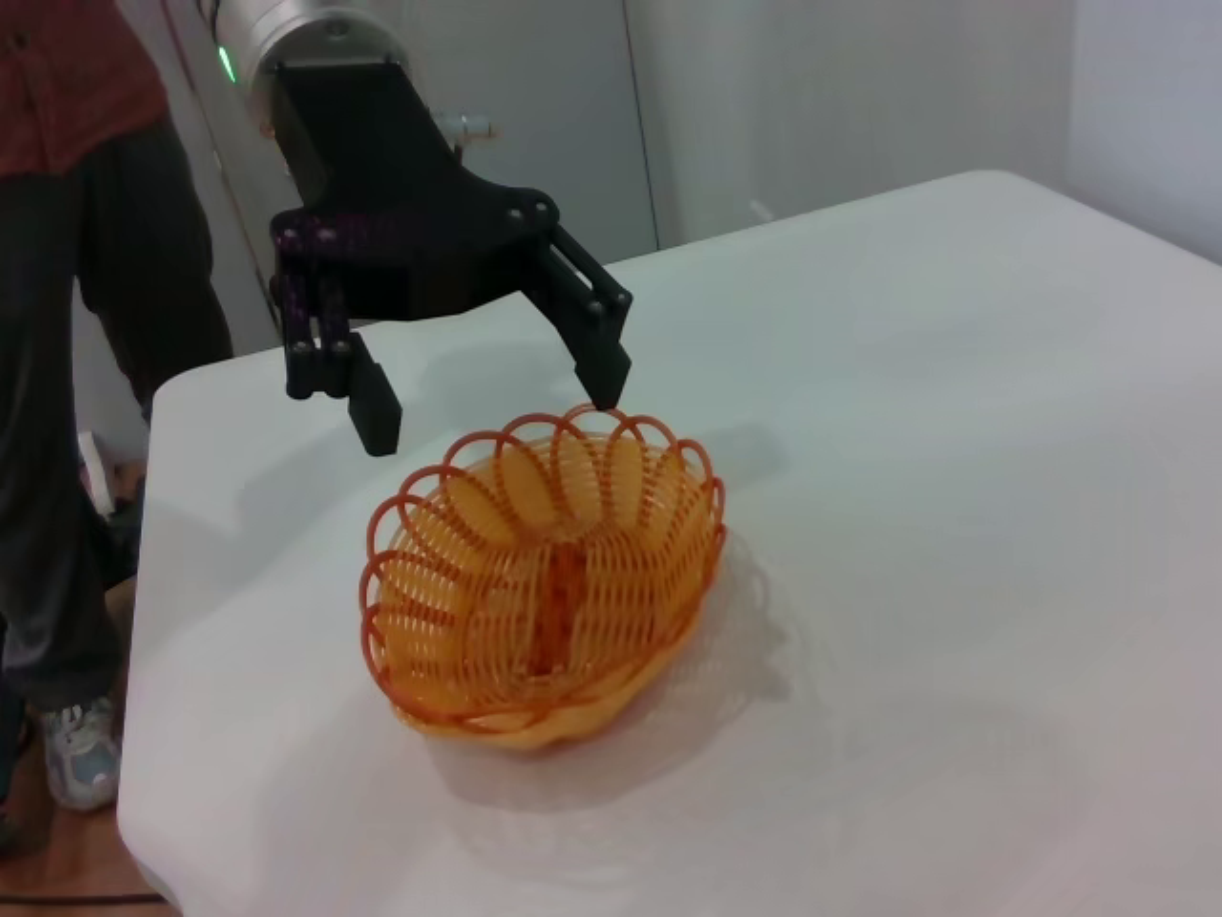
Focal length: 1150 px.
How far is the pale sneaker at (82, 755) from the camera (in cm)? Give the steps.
Real span ≈ 13.8 cm
Edge pixels: (73, 705), (93, 810)
Apparent span = √((93 - 73)² + (810 - 705)²) = 107 px
Distance from the camera = focal length × real span / apparent span = 1150 × 13.8 / 107 = 148.3 cm
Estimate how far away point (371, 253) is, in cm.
36.9
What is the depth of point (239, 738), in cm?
44.7
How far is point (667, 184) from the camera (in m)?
1.868
